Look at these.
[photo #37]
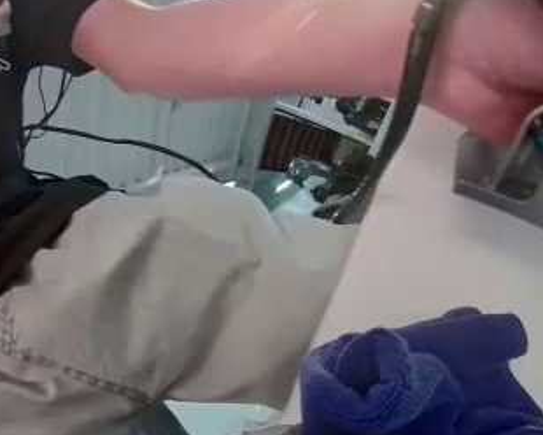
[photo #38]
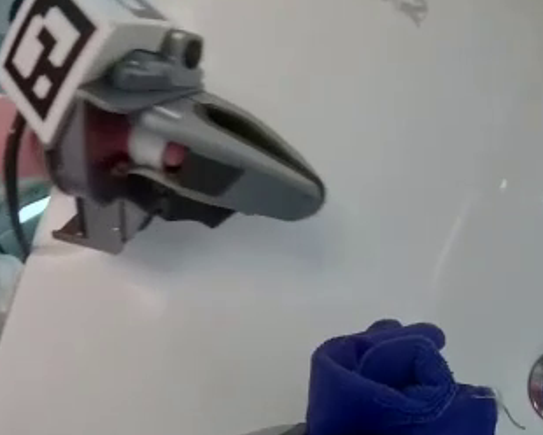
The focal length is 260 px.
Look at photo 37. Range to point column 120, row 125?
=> 262.4cm
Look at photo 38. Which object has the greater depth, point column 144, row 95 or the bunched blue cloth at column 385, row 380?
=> point column 144, row 95
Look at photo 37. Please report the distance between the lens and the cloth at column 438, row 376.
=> 6.9cm
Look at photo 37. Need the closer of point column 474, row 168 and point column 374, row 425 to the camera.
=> point column 374, row 425
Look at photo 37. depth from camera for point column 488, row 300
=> 11.2cm
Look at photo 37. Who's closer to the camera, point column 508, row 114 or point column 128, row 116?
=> point column 508, row 114
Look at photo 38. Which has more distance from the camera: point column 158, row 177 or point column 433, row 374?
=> point column 158, row 177
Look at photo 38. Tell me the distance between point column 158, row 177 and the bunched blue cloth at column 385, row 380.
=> 14.3cm
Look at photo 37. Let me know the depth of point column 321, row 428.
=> 7.2cm
